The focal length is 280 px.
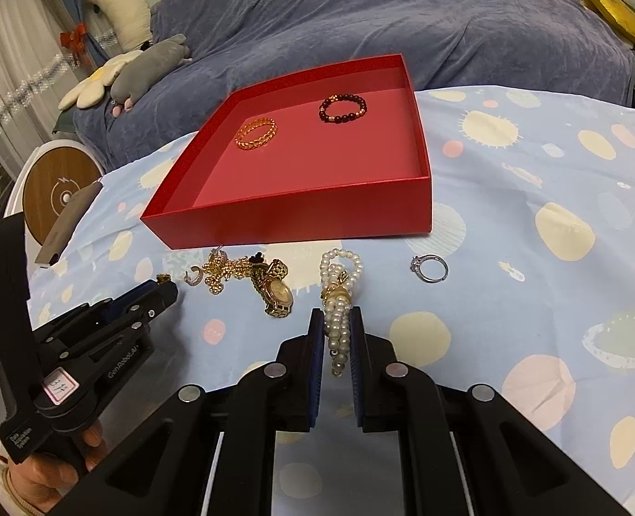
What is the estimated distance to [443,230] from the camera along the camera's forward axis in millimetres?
179

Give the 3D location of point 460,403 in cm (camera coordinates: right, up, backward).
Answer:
(4.0, -4.3, -6.6)

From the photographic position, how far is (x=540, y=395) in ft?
0.335

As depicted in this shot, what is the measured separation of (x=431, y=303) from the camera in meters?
0.156

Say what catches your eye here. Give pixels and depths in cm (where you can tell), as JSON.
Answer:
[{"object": "silver ring", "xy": [429, 268]}, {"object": "dark bead bracelet", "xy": [342, 109]}, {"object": "gold watch", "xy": [278, 296], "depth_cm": 18.5}, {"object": "blue spotted cloth", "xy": [564, 243], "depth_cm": 13.5}, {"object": "pearl bracelet", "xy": [340, 294]}, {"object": "red open box", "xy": [299, 225], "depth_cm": 19.0}]

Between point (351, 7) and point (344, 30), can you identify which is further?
point (351, 7)

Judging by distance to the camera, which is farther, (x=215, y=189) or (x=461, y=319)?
(x=215, y=189)

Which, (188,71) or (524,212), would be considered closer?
(524,212)

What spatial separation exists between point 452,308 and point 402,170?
4.81 inches

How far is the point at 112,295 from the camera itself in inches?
9.68

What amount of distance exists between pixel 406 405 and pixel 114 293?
0.305m

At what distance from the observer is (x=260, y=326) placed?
0.594ft

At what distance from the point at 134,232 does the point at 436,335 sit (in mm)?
339

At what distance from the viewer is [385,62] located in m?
0.272

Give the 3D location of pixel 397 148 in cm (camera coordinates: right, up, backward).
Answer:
(7.2, 9.9, -23.4)

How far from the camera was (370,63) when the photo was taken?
0.278 meters

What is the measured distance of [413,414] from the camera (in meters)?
0.059

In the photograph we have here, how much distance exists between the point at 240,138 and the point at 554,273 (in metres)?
0.365
